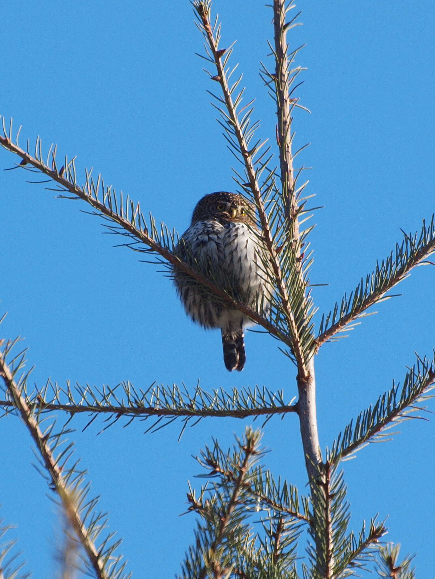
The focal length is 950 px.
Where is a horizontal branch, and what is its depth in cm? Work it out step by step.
Pixel: (266, 495)
Opposite edges: (210, 465), (309, 519)
Span in the image = √((309 - 210)² + (519 - 465)²) = 113 px
True span ≈ 10.0 cm
Distance = focal length × true span / span in the image = 950 × 10.0 / 113 = 84.1 cm
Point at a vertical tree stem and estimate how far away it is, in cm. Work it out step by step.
Pixel: (309, 422)
Opposite edges: (310, 358), (311, 484)
Span in the image = √((311 - 310)² + (484 - 358)²) = 126 px
True span ≈ 11.4 cm
Distance = focal length × true span / span in the image = 950 × 11.4 / 126 = 86.0 cm
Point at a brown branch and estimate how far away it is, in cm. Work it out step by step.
Pixel: (253, 187)
Opposite edges: (201, 2), (306, 376)
Span in the image = √((306 - 201)² + (376 - 2)²) = 388 px
True span ≈ 32.9 cm
Distance = focal length × true span / span in the image = 950 × 32.9 / 388 = 80.6 cm
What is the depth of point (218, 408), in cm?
88.9
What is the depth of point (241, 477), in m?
0.733
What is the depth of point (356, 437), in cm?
82.8
